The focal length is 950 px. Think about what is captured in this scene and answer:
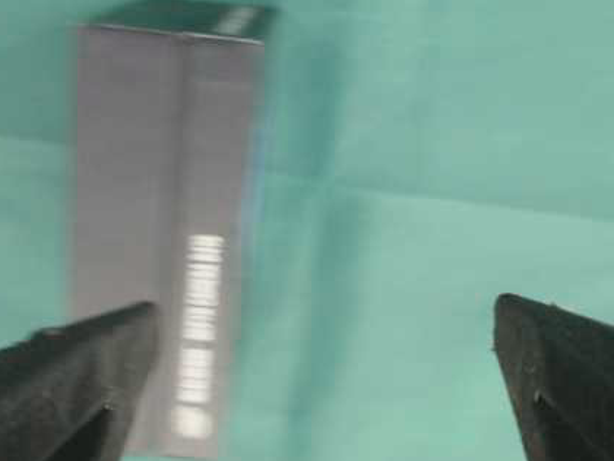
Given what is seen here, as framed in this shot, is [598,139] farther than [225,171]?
Yes

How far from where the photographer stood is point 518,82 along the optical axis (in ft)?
1.197

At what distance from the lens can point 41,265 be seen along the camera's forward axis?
40.0cm

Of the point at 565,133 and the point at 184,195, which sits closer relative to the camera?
the point at 184,195

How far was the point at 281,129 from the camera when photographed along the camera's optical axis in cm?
37.5

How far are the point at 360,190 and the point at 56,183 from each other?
123 millimetres

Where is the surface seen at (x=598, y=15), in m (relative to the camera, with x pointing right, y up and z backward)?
(0.108, 0.080, -0.355)

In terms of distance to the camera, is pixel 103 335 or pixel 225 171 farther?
pixel 225 171

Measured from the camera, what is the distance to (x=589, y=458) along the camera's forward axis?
0.412 ft

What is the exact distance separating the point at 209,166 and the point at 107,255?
4.5 centimetres

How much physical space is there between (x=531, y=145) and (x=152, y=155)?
0.519ft

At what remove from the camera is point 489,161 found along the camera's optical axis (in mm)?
375

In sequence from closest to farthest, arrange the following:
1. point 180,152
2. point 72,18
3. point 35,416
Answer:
1. point 35,416
2. point 180,152
3. point 72,18

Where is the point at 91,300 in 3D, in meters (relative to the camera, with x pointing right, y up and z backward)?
(-0.069, -0.023, -0.307)

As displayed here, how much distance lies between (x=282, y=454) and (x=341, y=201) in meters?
0.122

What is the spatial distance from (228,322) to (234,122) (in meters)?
0.066

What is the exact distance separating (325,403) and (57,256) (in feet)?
0.427

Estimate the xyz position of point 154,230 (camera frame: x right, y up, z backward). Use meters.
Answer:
(-0.048, 0.000, -0.297)

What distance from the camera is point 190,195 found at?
11.54 inches

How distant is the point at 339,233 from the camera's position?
15.29 inches

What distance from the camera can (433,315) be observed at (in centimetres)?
39.8

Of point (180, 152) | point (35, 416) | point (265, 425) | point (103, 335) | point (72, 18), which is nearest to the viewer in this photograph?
point (35, 416)

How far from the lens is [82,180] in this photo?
0.294 metres
